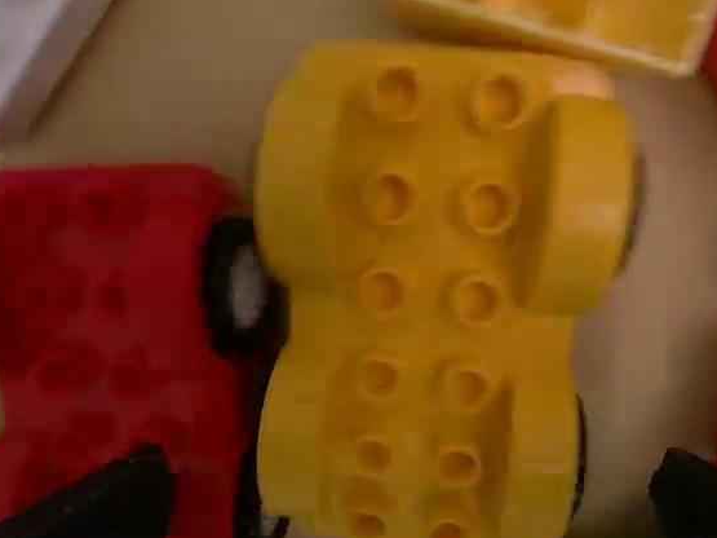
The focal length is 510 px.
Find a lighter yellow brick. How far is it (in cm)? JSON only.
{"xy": [552, 13], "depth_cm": 7.7}
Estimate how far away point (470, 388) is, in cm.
8.1
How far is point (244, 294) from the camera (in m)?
0.09
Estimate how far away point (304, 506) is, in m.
0.08
